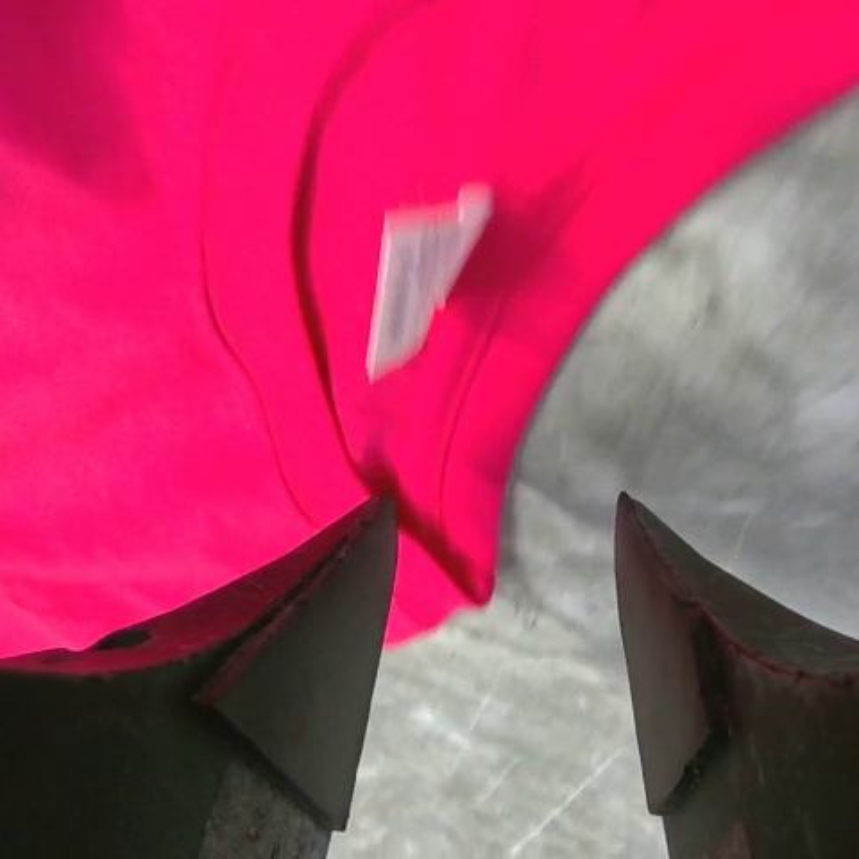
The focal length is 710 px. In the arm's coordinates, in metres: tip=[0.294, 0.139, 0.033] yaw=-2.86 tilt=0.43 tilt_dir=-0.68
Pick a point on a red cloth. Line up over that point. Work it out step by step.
Red cloth: pixel (174, 178)
Spot straight below the gripper: (531, 456)
Offset right in the image ≈ -0.078 m
Offset up in the image ≈ 0.062 m
Image right, in the arm's axes = (cos(yaw), sin(yaw)) = (cos(-2.86), sin(-2.86)) = (-0.961, -0.278)
Image up, in the arm's axes = (-sin(yaw), cos(yaw)) = (0.278, -0.961)
Move = offset right * image right + offset up * image up = -0.078 * (-0.961, -0.278) + 0.062 * (0.278, -0.961) = (0.092, -0.038) m
Goal = tip + move = (0.294, 0.139) + (0.092, -0.038) = (0.386, 0.101) m
Distance to move = sqrt(0.092^2 + (-0.038)^2) = 0.100 m
Already lined up (within 0.02 m)? 0.100 >= 0.02, so no
